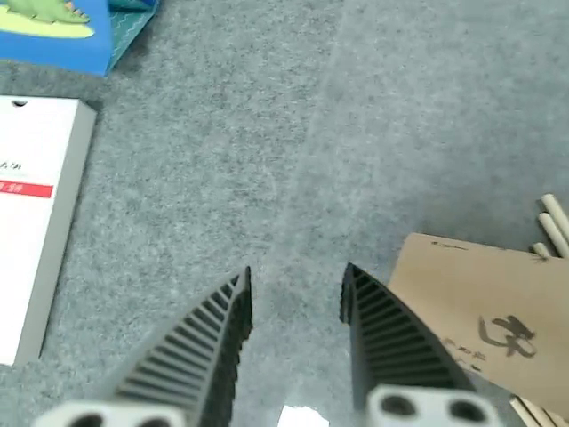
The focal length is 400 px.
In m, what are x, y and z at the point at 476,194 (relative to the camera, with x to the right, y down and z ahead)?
(0.115, -0.012, 0.240)

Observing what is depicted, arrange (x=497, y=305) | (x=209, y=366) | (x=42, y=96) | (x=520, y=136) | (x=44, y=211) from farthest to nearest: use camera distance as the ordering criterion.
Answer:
(x=42, y=96) > (x=44, y=211) > (x=520, y=136) > (x=497, y=305) > (x=209, y=366)

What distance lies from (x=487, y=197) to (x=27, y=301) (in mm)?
299

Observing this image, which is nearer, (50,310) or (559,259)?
(559,259)

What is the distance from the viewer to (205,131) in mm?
285

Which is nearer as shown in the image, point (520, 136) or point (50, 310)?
point (520, 136)

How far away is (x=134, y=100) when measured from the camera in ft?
0.991

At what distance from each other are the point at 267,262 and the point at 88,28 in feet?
0.657

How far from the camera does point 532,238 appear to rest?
0.230m

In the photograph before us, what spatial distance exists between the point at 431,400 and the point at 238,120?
238 millimetres

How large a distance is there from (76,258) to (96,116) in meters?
0.108

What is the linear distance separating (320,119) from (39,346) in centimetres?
24.7

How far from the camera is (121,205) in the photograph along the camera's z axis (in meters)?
0.287

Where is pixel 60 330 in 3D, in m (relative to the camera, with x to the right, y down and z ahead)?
(-0.154, 0.080, 0.278)

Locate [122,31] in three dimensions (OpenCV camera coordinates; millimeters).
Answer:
(-117, -133, 294)

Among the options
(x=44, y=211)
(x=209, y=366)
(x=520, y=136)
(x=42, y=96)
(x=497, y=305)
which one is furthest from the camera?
(x=42, y=96)

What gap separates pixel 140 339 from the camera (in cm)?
26.5

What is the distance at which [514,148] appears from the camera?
24.1 cm

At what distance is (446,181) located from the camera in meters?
0.245

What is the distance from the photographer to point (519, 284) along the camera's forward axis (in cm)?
16.9

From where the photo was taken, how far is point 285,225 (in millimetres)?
260

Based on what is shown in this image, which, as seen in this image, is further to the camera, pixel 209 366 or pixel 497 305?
pixel 497 305

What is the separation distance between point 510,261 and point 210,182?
18.5 centimetres
